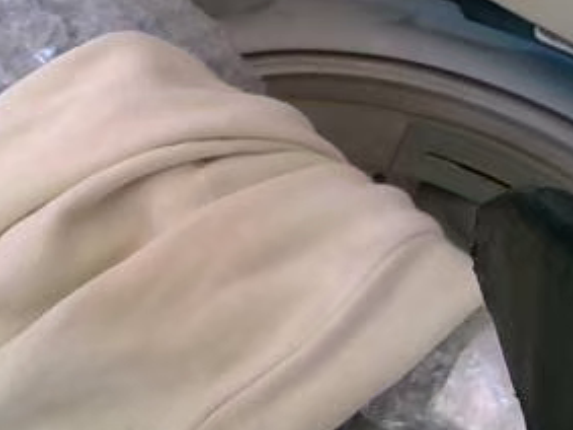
Euclidean distance the surface at (17, 49) to the cream-coloured cloth at pixel (152, 299): 80 mm
depth margin the surface at (17, 49) over the surface at (118, 220): 36 mm
more remote of the cream-coloured cloth at pixel (152, 299) and the surface at (428, 78): the surface at (428, 78)
range to the surface at (237, 268): 135 mm
